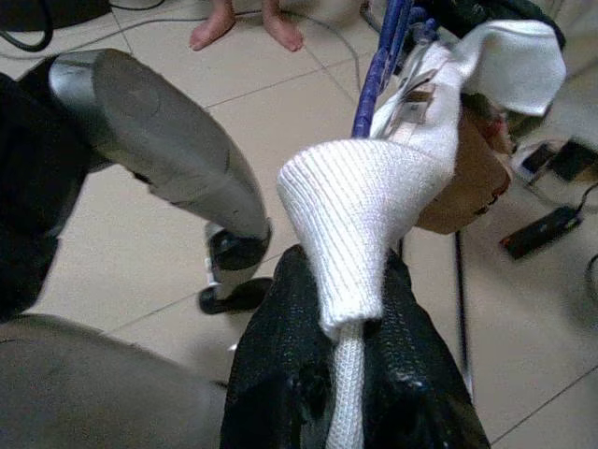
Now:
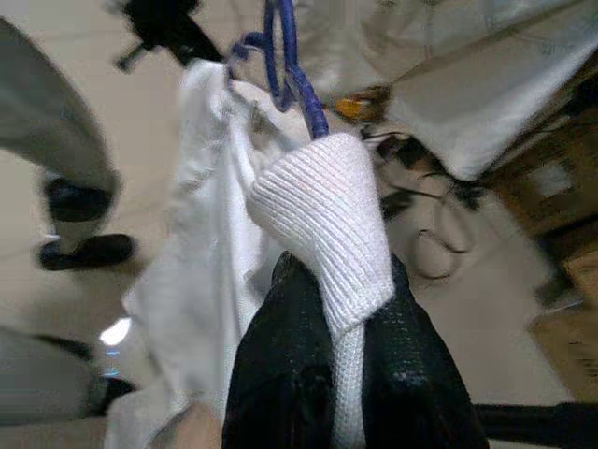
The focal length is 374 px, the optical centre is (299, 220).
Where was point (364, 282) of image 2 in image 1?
moved
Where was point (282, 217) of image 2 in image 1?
moved
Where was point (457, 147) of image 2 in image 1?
out of view
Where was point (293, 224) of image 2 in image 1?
moved
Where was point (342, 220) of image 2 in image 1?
moved
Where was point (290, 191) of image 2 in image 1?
moved
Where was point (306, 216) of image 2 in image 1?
moved
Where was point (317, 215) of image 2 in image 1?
moved
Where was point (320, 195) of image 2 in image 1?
moved
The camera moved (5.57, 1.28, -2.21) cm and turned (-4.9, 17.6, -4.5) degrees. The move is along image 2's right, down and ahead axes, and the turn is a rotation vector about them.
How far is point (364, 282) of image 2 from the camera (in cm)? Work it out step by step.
Match in image 1: it moved, so can't triangulate
Depth: about 6.2 cm
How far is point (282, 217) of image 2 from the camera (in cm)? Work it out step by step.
Match in image 1: it moved, so can't triangulate
Depth: about 7.0 cm
